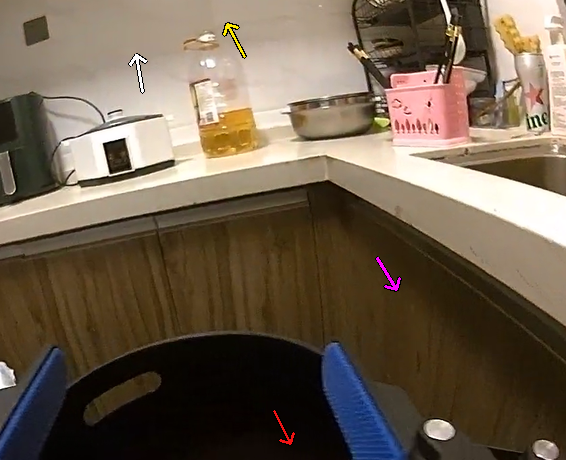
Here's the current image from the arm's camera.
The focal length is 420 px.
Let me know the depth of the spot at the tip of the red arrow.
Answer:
0.332 m, roughly.
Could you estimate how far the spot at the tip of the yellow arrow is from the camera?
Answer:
It's 1.184 m away.
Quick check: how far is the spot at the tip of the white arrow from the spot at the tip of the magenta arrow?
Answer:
It comes to 1.048 m.
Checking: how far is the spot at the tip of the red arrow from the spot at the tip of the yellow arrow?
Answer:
roughly 1.207 m
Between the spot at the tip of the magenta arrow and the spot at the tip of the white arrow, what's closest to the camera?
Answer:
The spot at the tip of the magenta arrow sits closer.
